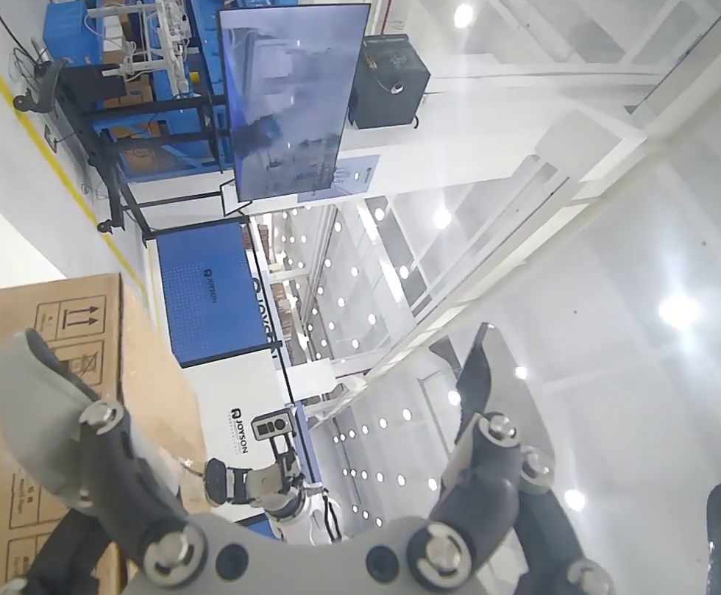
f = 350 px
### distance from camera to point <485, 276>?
547.1 centimeters

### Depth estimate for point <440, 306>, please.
578.1 centimeters

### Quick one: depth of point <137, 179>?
282.5 centimeters

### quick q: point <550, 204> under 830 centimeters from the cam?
yep

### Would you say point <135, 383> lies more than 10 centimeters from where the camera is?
yep

